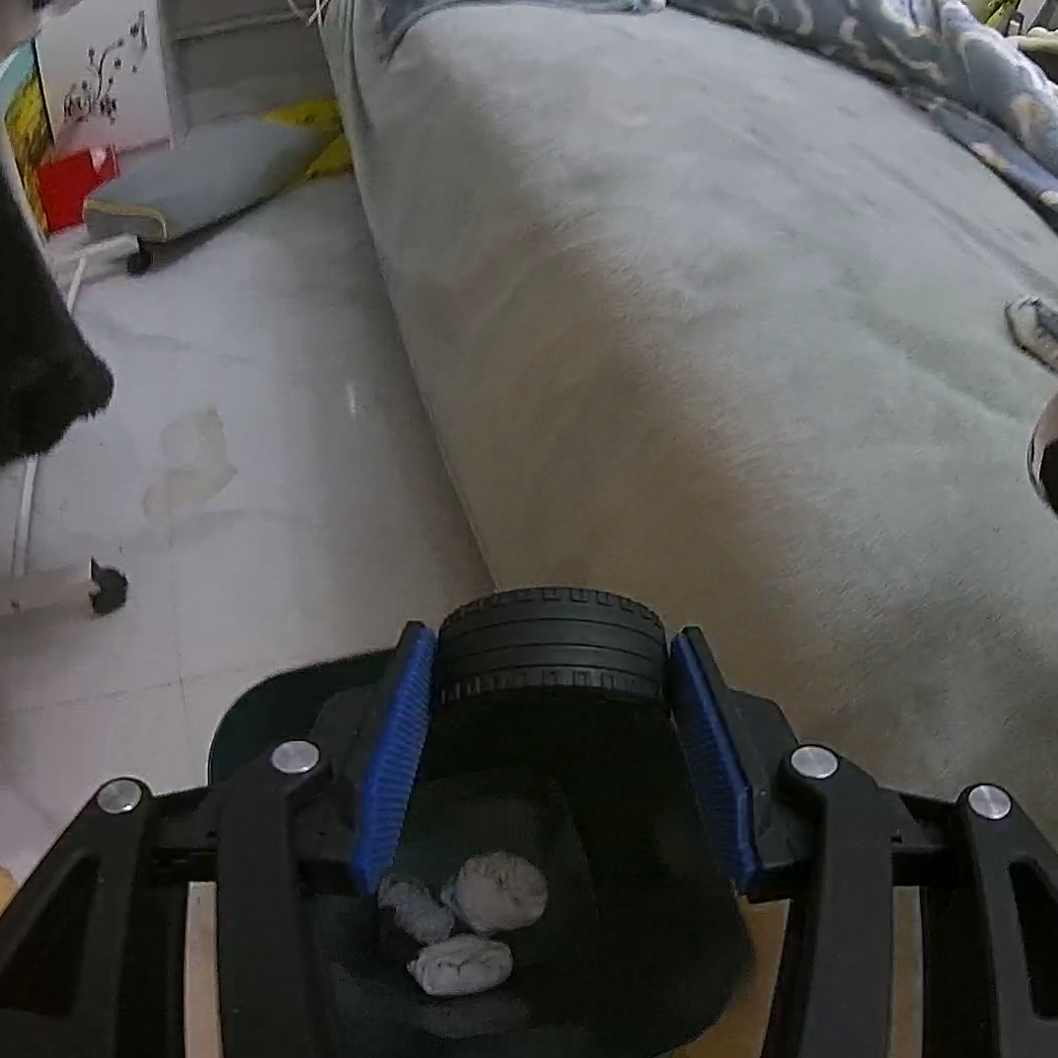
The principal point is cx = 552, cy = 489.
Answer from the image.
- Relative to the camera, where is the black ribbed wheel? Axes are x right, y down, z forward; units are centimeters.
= (-0.4, 2.7, 10.5)
